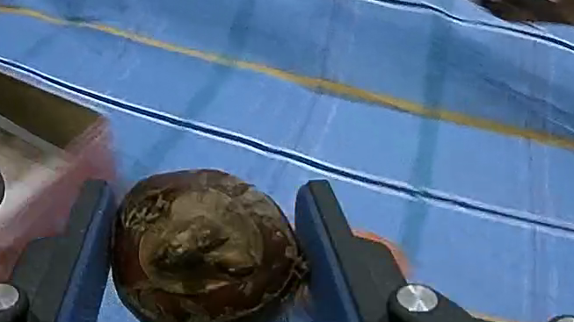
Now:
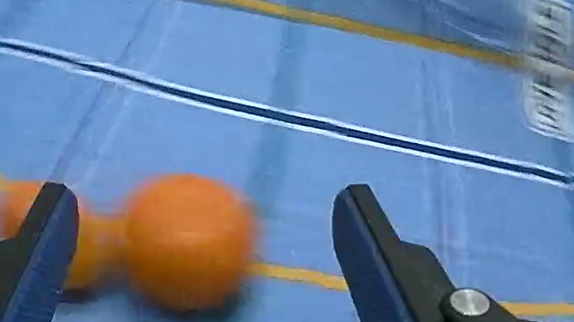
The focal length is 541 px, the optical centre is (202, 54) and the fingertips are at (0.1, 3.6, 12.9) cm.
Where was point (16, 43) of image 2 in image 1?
[206, 127]
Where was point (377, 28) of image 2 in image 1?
[494, 123]
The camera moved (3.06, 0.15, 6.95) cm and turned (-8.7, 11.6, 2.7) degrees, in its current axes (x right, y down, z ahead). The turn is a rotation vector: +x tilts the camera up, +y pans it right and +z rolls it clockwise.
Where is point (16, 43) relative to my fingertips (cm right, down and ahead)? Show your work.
Match in image 1: (206, 127)
Lens distortion: too large to triangulate
Depth ≈ 27.2 cm
Right of the camera ≈ -9.8 cm
Down from the camera ≈ -0.6 cm
Offset = (right, down, depth) - fingertips = (-9.8, -0.6, 27.2) - (0.1, 3.6, 12.9) = (-9.9, -4.2, 14.3) cm
Is that point where the fingertips would close? no
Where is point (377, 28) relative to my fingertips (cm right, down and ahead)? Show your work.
Match in image 1: (494, 123)
Lens distortion: too large to triangulate
Depth ≈ 29.0 cm
Right of the camera ≈ 9.8 cm
Down from the camera ≈ -1.5 cm
Offset = (right, down, depth) - fingertips = (9.8, -1.5, 29.0) - (0.1, 3.6, 12.9) = (9.7, -5.1, 16.1) cm
Is that point where the fingertips would close? no
